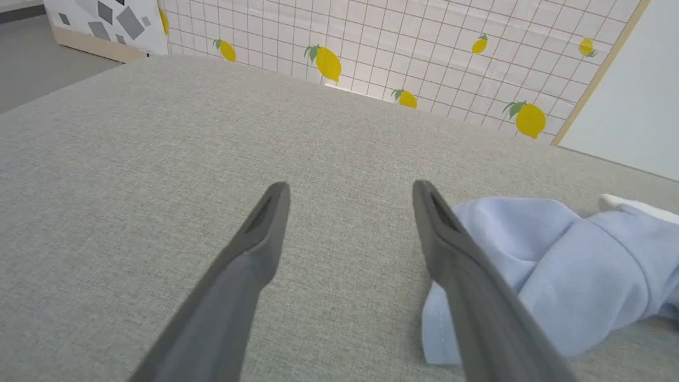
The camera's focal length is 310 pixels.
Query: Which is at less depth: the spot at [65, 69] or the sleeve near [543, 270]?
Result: the sleeve near [543, 270]
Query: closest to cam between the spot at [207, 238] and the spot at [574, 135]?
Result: the spot at [207, 238]
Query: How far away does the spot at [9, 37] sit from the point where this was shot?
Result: 116.2 centimetres
